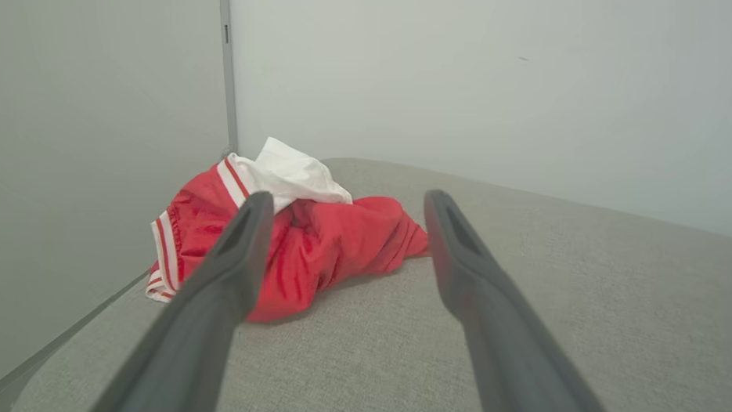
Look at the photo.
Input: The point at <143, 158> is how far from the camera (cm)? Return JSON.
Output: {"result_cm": 70.2}
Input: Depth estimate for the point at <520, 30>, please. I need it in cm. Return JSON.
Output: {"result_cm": 60.1}
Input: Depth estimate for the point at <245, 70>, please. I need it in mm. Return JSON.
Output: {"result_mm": 824}
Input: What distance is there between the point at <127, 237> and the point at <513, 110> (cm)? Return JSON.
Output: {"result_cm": 74.8}
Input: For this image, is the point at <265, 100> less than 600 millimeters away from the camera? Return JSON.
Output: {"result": false}
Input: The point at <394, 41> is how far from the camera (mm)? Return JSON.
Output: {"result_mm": 679}
